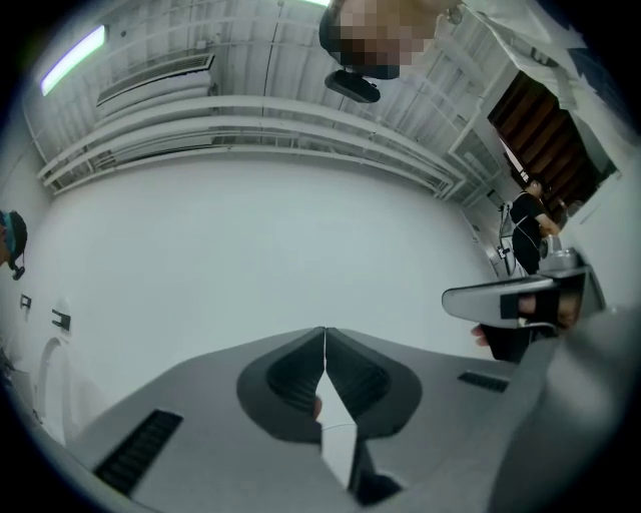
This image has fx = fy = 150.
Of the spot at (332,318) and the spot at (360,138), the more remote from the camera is the spot at (360,138).
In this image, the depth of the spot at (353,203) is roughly 119.3 centimeters.
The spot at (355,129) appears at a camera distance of 128.6 centimeters.
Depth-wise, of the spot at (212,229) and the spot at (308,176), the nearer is the spot at (212,229).
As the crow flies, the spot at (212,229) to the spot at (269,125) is 91.9 centimeters.
